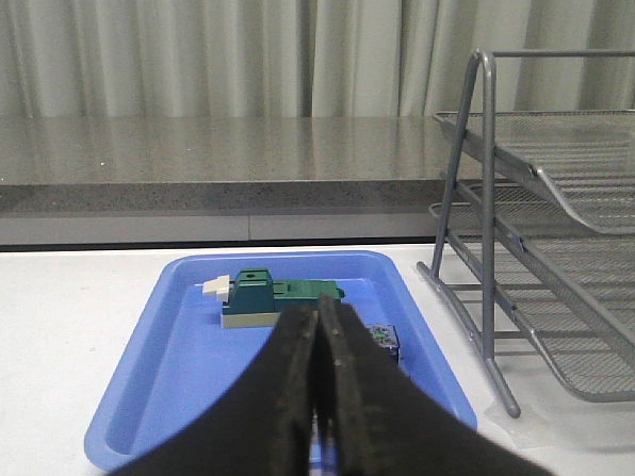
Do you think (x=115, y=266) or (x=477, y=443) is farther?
(x=115, y=266)

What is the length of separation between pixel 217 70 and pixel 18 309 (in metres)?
0.866

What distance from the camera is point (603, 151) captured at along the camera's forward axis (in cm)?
58.3

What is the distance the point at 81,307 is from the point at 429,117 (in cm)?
96.1

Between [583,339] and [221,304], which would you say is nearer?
[583,339]

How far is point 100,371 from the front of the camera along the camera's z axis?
1.530ft

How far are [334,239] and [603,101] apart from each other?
1022 millimetres

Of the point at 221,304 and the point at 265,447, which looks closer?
the point at 265,447

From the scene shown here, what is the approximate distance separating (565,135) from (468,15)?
2.532ft

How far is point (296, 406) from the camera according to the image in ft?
0.265

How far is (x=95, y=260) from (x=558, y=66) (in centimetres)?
120.3

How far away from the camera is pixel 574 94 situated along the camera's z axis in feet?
4.345

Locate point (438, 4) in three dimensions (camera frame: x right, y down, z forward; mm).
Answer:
(291, -561, 1246)

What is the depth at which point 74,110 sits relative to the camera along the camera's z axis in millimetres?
1268

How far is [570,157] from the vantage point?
1.897 feet

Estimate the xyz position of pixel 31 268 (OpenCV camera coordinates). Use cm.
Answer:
(-36.0, 3.9, 66.5)

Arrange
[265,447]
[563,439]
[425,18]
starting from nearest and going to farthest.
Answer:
[265,447]
[563,439]
[425,18]

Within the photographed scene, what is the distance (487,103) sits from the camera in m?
0.434

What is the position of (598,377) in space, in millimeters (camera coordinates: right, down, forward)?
(235, 117, 446)

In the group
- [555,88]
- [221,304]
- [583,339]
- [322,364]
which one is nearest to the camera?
[322,364]

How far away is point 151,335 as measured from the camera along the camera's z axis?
47.5cm

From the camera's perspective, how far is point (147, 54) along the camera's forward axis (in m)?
1.264

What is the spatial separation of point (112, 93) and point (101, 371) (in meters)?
0.952
